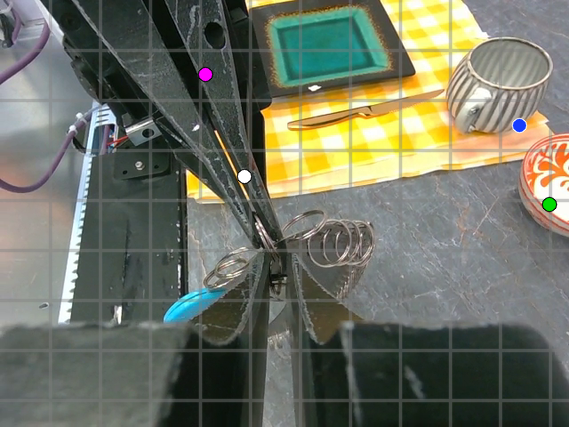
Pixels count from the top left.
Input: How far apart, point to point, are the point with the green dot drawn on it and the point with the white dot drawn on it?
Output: 36.9 cm
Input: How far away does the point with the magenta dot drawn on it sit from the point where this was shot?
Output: 12.8 cm
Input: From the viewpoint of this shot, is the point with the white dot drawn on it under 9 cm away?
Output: nope
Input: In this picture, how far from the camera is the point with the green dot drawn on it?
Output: 36.0 cm
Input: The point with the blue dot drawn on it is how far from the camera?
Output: 40.0 cm
